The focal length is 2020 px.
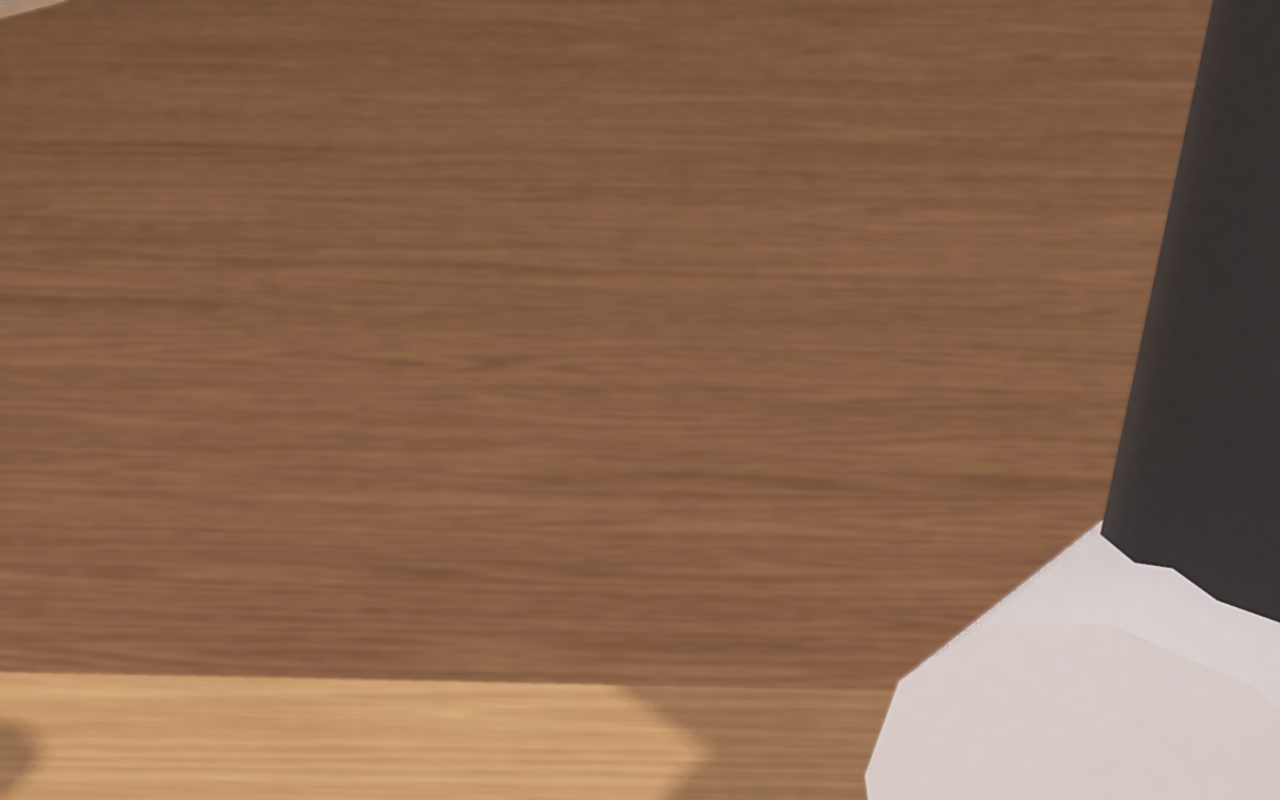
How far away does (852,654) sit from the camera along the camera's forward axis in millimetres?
1680

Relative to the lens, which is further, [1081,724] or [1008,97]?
[1008,97]

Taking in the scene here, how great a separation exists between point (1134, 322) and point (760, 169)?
0.592 metres

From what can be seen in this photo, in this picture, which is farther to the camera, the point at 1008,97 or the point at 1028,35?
the point at 1028,35

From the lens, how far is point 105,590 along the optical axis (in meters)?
1.762

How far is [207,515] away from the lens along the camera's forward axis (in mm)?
1871

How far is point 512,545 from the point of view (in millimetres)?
1827

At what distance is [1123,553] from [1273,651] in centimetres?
2.8

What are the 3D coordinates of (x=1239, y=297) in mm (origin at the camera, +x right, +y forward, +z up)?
(64, 215, 11)

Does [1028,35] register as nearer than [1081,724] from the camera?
No

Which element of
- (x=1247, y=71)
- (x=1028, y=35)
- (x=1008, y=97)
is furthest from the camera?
(x=1028, y=35)

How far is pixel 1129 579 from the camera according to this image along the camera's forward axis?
9.24 inches

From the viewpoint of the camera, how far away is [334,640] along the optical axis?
66.79 inches

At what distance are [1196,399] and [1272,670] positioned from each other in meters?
0.031

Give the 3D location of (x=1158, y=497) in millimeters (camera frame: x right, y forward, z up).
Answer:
(60, 233, -11)

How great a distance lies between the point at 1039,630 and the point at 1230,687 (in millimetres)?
23

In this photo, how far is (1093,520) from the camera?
1.866 metres

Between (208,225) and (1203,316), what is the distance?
91.46 inches

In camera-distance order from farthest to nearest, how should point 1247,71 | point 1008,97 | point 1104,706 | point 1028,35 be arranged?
1. point 1028,35
2. point 1008,97
3. point 1104,706
4. point 1247,71

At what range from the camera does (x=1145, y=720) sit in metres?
0.225

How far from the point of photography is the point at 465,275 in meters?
2.334

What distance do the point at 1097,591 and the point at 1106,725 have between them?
16 millimetres

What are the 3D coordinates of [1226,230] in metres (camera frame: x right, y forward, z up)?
(0.062, 0.214, 0.018)
